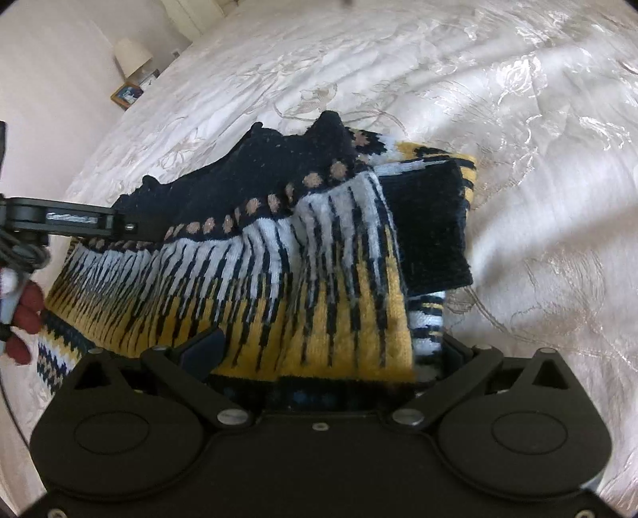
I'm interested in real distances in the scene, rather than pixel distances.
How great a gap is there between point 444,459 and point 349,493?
19 mm

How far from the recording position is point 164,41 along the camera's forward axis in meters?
1.152

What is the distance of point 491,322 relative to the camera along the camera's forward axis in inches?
4.04

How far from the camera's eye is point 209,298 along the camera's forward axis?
0.154 meters

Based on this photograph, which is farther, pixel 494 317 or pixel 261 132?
pixel 261 132

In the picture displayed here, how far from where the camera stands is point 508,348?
9.6 centimetres

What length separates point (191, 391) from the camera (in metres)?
0.064

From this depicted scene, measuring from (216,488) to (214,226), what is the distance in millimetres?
164

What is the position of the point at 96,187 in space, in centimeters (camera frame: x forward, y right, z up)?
(45.9, -45.5, 14.9)

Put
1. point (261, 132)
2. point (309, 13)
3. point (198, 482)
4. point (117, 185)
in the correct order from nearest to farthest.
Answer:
1. point (198, 482)
2. point (261, 132)
3. point (117, 185)
4. point (309, 13)

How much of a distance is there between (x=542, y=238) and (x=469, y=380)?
83 millimetres

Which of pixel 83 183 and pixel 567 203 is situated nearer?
pixel 567 203

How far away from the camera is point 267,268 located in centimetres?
14.8

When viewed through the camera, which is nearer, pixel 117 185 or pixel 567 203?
pixel 567 203

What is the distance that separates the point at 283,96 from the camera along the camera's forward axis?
0.264m

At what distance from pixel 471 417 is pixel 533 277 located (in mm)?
79

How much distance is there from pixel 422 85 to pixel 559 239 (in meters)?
0.155

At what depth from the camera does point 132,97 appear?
4.111 ft

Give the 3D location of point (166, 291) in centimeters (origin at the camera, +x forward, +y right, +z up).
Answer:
(17.1, -10.0, -1.9)

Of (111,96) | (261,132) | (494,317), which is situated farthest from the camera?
(111,96)

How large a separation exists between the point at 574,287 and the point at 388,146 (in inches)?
4.99

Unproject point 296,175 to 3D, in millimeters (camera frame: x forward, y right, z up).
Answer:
(160, -15, 48)

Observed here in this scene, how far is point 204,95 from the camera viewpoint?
41.9 centimetres
